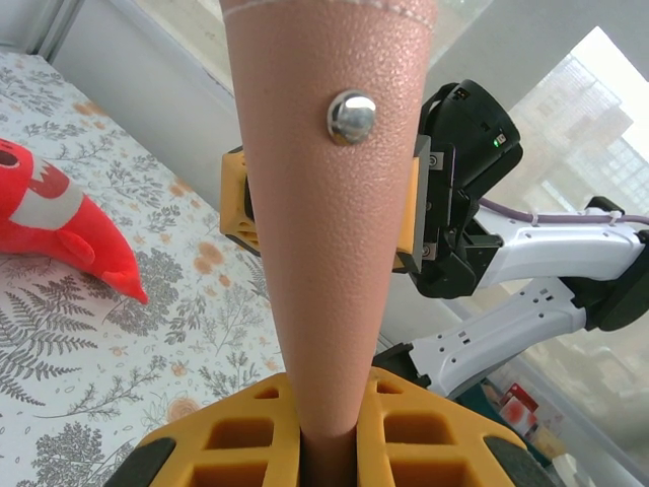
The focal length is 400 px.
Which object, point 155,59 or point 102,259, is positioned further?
point 155,59

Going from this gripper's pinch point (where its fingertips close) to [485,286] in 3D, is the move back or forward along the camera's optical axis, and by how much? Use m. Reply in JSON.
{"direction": "forward", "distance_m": 0.251}

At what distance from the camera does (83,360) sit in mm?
362

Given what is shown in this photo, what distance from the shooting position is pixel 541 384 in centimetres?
85.9

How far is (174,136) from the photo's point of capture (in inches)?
32.00

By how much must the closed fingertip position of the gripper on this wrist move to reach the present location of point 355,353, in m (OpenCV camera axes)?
(0.003, -0.019, -0.034)

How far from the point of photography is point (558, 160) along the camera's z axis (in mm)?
741

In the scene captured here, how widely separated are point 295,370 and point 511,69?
2.603 ft

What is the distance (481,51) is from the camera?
69.4 cm

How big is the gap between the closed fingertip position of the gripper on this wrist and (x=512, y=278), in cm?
31.8

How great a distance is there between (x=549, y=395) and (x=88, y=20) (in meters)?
1.208

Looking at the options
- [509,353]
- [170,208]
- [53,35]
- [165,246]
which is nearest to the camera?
[509,353]

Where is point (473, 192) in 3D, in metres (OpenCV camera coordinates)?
(0.112, -0.038, 0.291)

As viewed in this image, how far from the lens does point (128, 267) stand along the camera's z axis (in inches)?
16.59

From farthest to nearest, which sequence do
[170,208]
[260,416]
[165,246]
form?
[170,208], [165,246], [260,416]

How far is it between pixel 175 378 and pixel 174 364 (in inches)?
0.67

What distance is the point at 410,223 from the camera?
141mm

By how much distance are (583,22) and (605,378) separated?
0.732 metres

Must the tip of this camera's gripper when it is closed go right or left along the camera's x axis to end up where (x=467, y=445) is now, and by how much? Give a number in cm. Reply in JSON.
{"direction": "right", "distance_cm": 2.0}

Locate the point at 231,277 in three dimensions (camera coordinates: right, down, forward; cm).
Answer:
(-13.7, 5.2, 61.8)

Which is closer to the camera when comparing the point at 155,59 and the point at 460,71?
the point at 460,71

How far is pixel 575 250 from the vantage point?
14.46 inches

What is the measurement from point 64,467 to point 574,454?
101.7 cm

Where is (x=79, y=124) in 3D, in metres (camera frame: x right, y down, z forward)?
(-0.380, -0.188, 0.624)

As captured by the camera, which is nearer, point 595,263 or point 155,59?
point 595,263

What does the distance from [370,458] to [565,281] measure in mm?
469

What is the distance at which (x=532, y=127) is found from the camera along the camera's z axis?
28.61 inches
